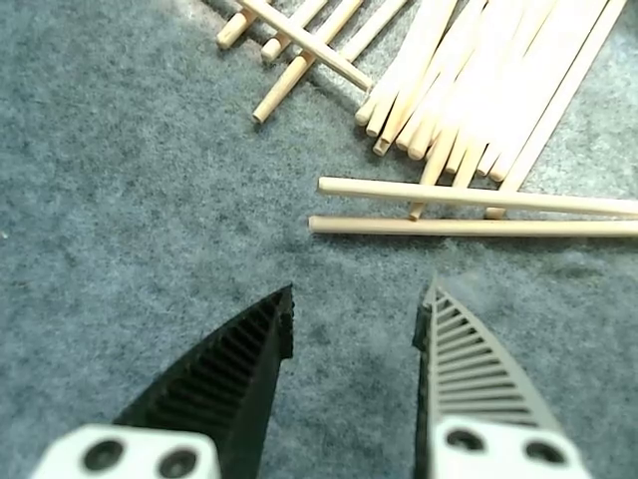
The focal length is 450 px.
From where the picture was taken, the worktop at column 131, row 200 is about 20.5 cm away.
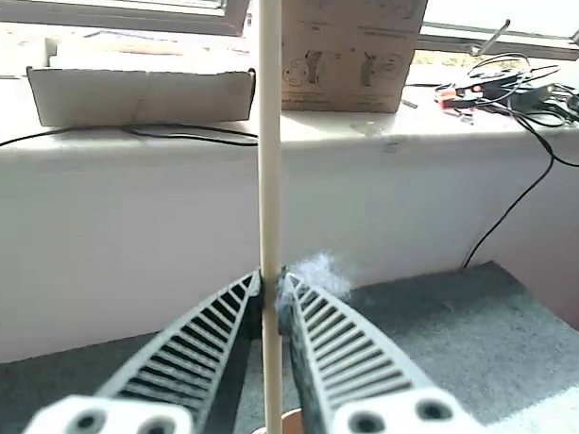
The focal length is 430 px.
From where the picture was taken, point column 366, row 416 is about 7.5 cm away.
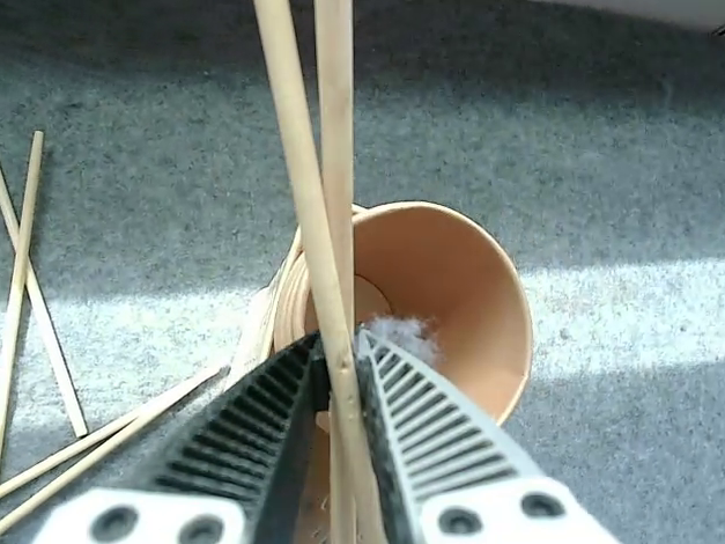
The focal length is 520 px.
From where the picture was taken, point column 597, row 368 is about 36.5 cm away.
